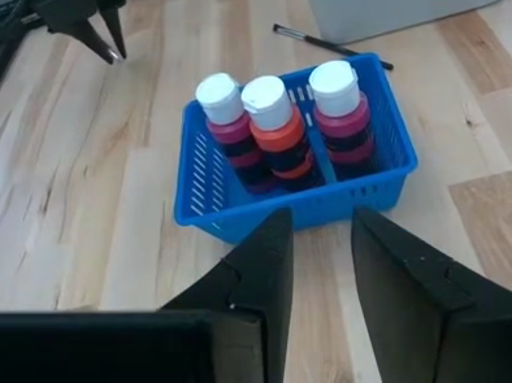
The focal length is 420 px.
1. Estimate depth: the blue rack @ [299, 196].
About 0.250 metres.
